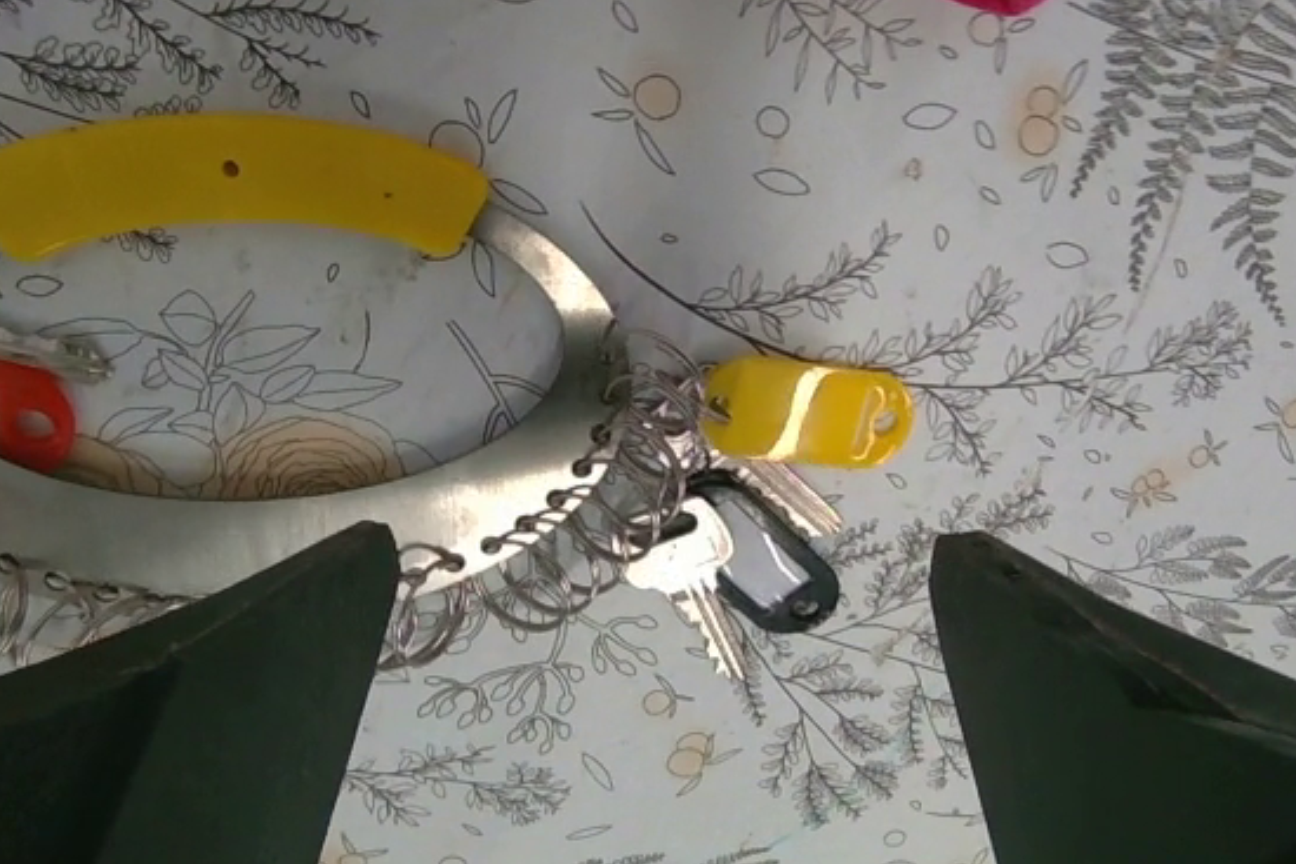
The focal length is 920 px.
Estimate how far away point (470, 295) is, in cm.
17.0
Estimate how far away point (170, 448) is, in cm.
16.8
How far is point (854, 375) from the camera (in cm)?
18.9
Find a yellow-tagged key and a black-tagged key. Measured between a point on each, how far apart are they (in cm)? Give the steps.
Yellow-tagged key: at (799, 410), depth ~ 18.6 cm
Black-tagged key: at (778, 580), depth ~ 20.5 cm
Offset in the image plane ~ 3.7 cm
Depth offset = 20.5 - 18.6 = 1.9 cm
Total distance = sqrt(offset in the image plane**2 + depth offset**2) = sqrt(3.7**2 + 1.9**2) = 4.2 cm
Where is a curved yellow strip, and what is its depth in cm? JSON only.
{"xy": [41, 196], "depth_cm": 14.4}
